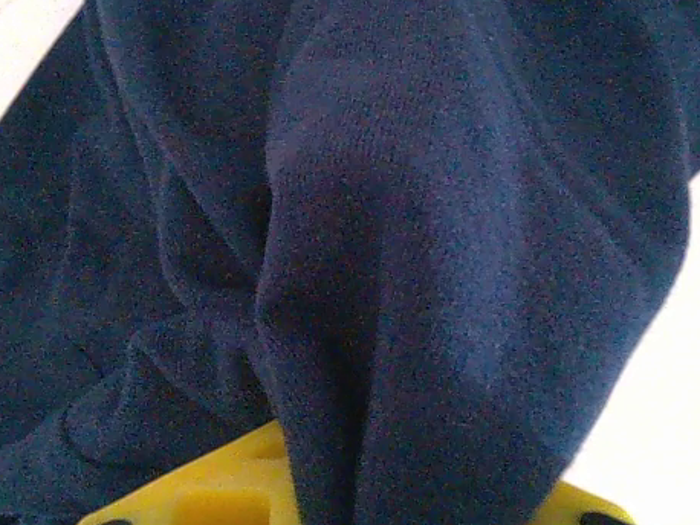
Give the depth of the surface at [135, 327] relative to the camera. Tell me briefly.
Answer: Depth: 0.198 metres.
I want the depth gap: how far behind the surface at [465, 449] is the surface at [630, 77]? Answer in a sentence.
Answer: Depth difference is 0.120 metres.
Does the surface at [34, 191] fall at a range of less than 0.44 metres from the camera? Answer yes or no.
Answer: Yes.
